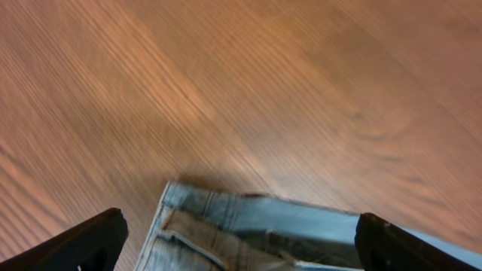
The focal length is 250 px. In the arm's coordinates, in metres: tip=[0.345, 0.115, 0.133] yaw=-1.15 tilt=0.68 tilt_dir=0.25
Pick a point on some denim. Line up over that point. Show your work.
Denim: pixel (220, 230)
Where the gripper would land: (220, 202)
Gap right in the picture ≈ 0.001 m
Gap up in the picture ≈ -0.025 m
Picture right, in the arm's axes = (cos(yaw), sin(yaw)) = (cos(-1.15), sin(-1.15)) = (0.408, -0.913)
Picture up, in the arm's axes = (-sin(yaw), cos(yaw)) = (0.913, 0.408)
Move = gap right * picture right + gap up * picture up = 0.001 * (0.408, -0.913) + (-0.025) * (0.913, 0.408) = (-0.022, -0.011) m
New position = tip + move = (0.345, 0.115) + (-0.022, -0.011) = (0.323, 0.104) m
Distance to move = sqrt((-0.022)^2 + (-0.011)^2) = 0.025 m
Lined up already (within 0.02 m)? 0.025 >= 0.02, so no
